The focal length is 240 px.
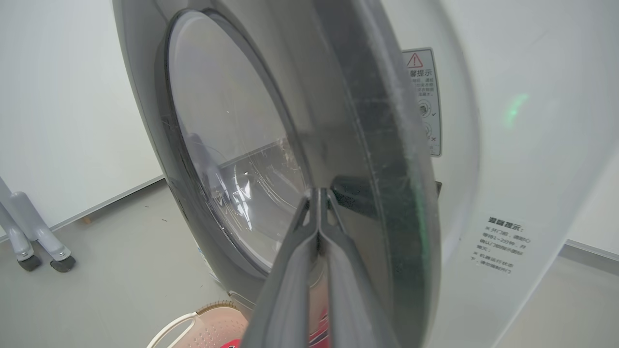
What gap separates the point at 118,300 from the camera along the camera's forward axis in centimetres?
59.6

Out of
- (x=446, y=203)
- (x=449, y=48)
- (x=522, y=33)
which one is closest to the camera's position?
(x=522, y=33)

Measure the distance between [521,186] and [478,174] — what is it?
0.022 metres

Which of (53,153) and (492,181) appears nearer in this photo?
(492,181)

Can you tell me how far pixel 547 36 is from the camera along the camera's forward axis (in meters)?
0.102

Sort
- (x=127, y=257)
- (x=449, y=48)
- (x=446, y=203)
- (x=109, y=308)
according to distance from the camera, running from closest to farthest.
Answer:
1. (x=449, y=48)
2. (x=446, y=203)
3. (x=109, y=308)
4. (x=127, y=257)

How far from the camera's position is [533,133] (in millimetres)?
120

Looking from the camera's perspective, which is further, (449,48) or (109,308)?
(109,308)

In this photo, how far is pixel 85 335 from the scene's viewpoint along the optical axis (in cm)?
51.6

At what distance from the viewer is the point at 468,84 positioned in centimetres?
12.9

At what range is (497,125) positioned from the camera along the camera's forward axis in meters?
0.128

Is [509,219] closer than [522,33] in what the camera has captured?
No

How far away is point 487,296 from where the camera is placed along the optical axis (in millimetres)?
173

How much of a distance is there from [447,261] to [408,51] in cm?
15.5

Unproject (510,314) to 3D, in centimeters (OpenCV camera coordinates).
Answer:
(15.0, 10.6, 16.9)

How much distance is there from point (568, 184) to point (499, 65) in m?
0.074

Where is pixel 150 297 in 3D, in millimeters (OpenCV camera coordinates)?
(-410, 326, 607)

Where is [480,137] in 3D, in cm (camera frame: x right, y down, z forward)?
(10.0, -2.0, 13.6)

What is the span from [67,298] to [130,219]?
322 millimetres

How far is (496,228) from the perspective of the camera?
15.0 centimetres

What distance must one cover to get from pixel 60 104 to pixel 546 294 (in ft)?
5.077

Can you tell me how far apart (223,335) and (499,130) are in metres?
0.539

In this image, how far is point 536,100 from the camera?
0.114m
